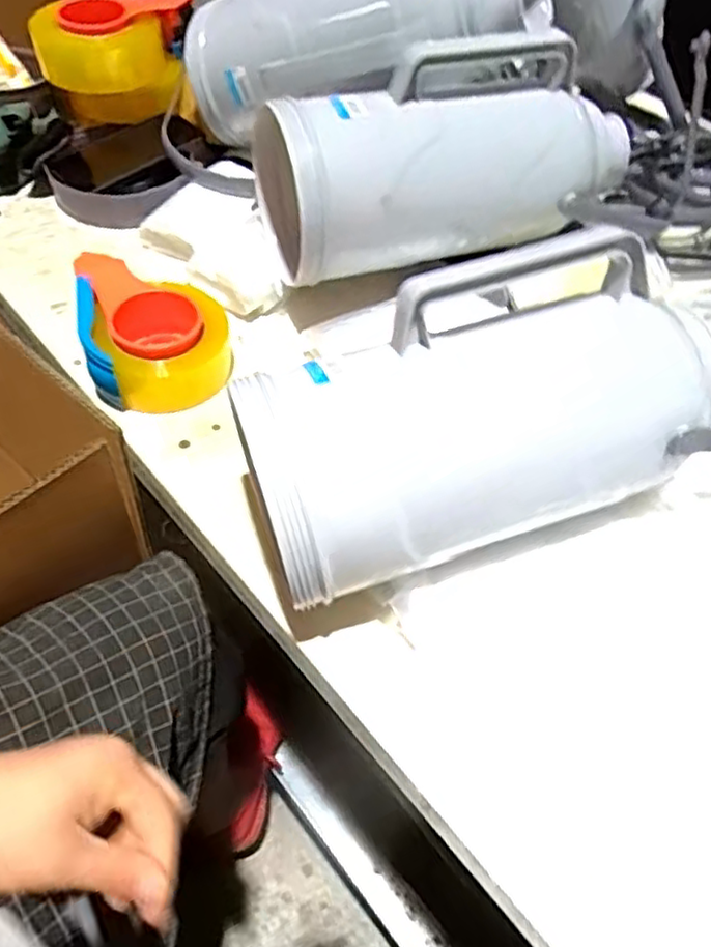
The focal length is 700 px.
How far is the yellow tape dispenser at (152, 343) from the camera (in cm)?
63.4
